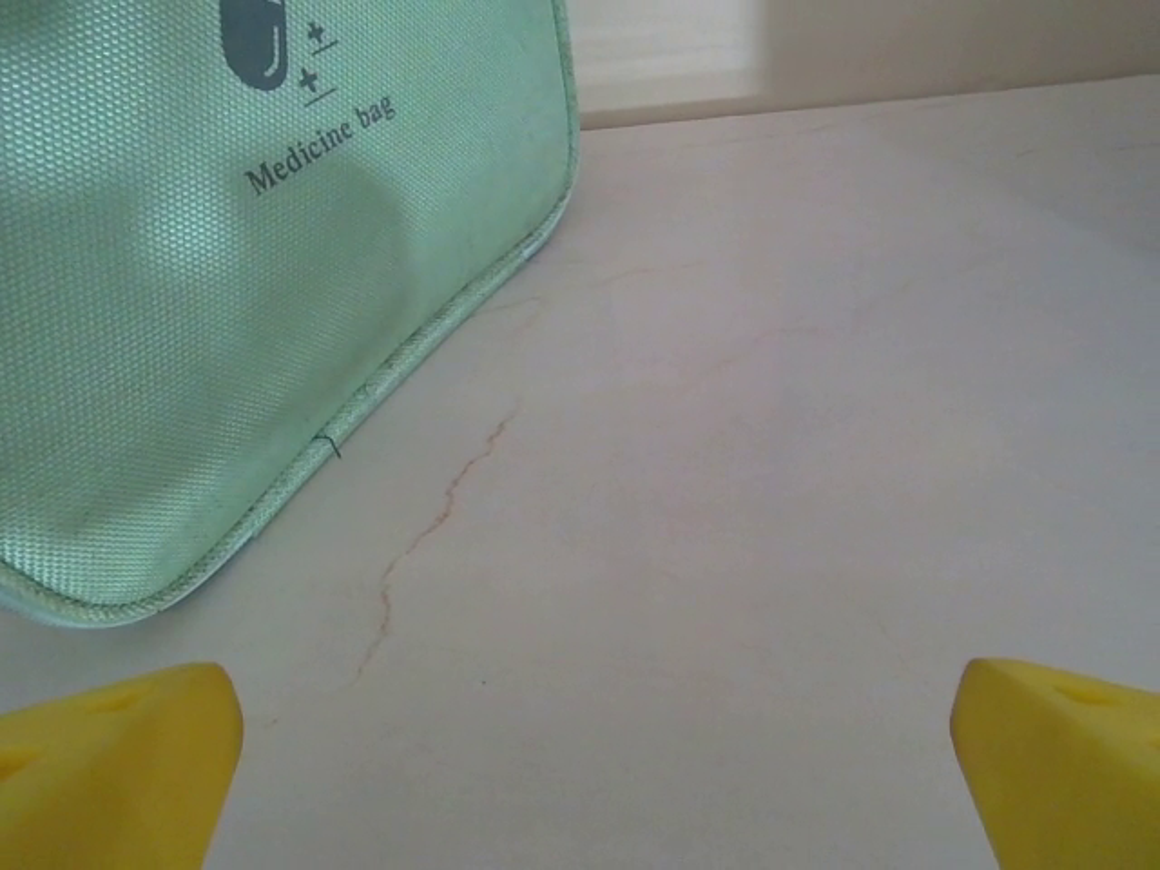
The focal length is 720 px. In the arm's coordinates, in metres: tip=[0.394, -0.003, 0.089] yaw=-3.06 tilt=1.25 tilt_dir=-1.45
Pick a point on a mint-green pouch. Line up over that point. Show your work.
Mint-green pouch: at (263, 198)
Spot straight below the gripper: (630, 860)
Offset right in the picture ≈ -0.080 m
Offset up in the picture ≈ 0.126 m
Picture right, in the arm's axes = (cos(yaw), sin(yaw)) = (cos(-3.06), sin(-3.06)) = (-0.997, -0.082)
Picture up, in the arm's axes = (-sin(yaw), cos(yaw)) = (0.082, -0.997)
Move = offset right · picture right + offset up · picture up = -0.080 · (-0.997, -0.082) + 0.126 · (0.082, -0.997) = (0.090, -0.119) m
Goal = tip + move = (0.394, -0.003) + (0.090, -0.119) = (0.484, -0.122) m
Length of the move = √(0.090² + (-0.119)²) = 0.149 m
Lined up already (within 0.02 m)? 0.149 ≥ 0.02, so no
